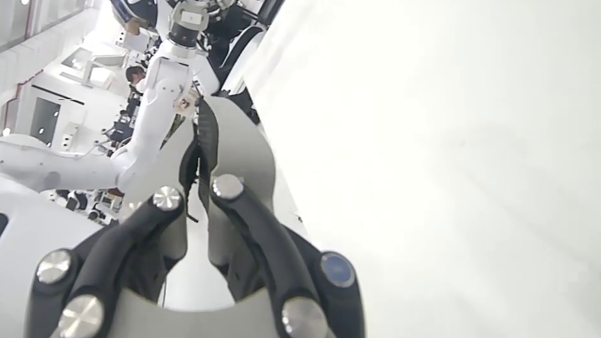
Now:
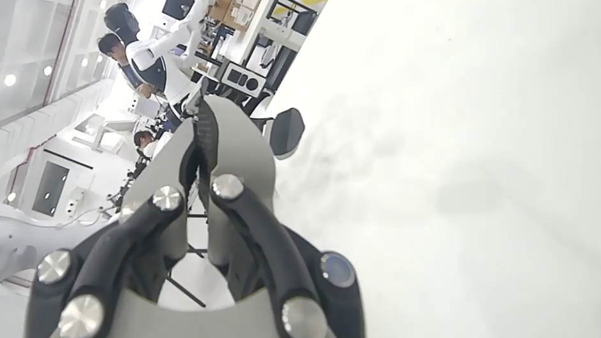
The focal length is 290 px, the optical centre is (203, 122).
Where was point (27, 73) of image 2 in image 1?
[3, 2]
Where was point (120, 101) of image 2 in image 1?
[106, 34]
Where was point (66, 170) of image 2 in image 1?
[57, 106]
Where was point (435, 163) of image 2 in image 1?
[380, 98]
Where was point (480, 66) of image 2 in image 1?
[425, 22]
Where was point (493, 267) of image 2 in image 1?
[398, 167]
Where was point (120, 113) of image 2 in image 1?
[107, 47]
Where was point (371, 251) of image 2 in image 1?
[327, 162]
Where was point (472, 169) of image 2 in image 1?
[401, 103]
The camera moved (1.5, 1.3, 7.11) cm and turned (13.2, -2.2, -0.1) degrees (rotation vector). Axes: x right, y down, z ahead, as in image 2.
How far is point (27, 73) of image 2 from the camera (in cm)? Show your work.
In image 1: (3, 2)
Lens distortion: small
Without the rotation = (3, 2) rotated by (-13.2, 2.2, 0.1) degrees = (31, 76)
Parallax in x = 31 - 27 = 4 px, too small to triangulate
Depth: about 521.7 cm
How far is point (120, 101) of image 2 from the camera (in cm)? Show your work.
In image 1: (106, 34)
Lens distortion: small
Without the rotation = (106, 34) rotated by (-13.2, 2.2, 0.1) degrees = (122, 104)
Parallax in y = 104 - 101 = 3 px, too small to triangulate
Depth: about 618.2 cm
